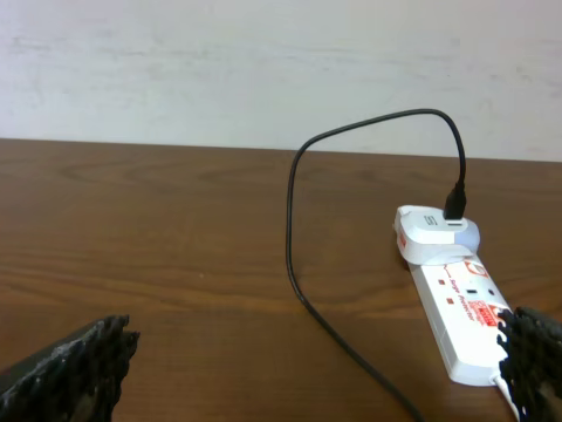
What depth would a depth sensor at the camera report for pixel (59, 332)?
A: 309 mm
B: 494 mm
A: 309 mm
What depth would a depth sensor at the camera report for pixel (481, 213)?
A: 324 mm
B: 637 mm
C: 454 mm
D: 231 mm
C: 454 mm
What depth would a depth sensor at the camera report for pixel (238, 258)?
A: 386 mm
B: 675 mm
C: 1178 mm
A: 386 mm
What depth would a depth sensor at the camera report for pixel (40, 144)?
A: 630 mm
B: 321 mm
A: 630 mm
